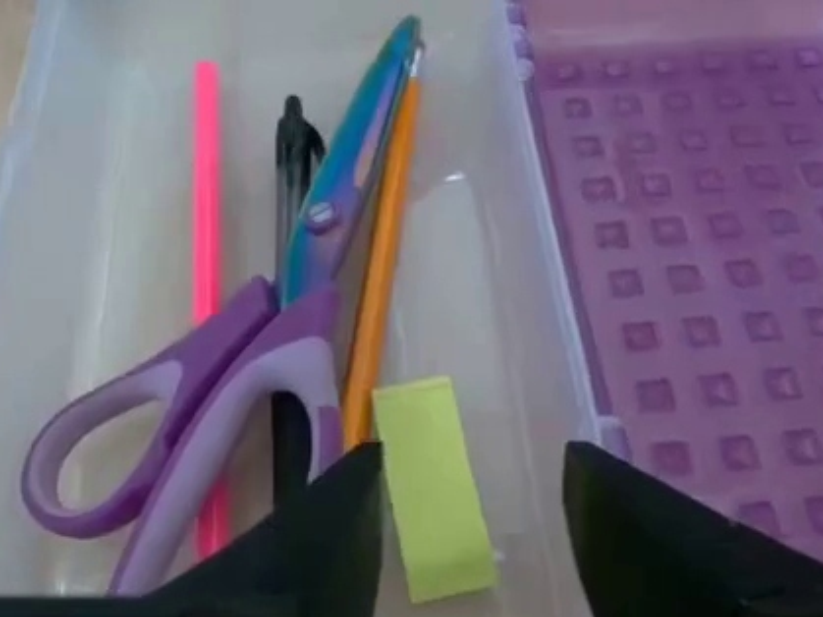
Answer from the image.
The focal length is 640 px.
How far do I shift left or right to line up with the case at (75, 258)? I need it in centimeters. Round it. Left: 10 cm.
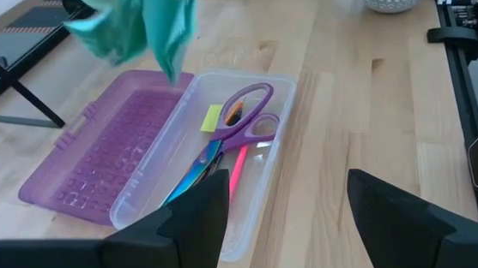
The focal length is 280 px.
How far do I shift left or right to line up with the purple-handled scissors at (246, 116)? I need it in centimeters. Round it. Left: 3 cm.
